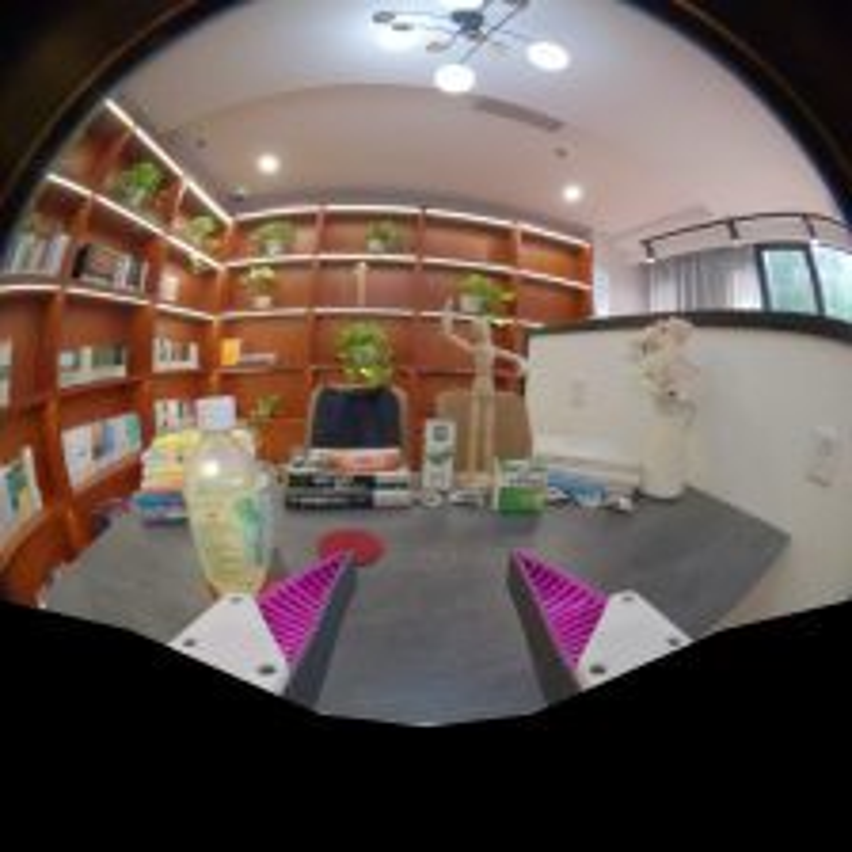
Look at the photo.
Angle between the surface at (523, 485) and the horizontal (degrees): 90°
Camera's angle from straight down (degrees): 79°
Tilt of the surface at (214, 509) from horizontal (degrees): 86°
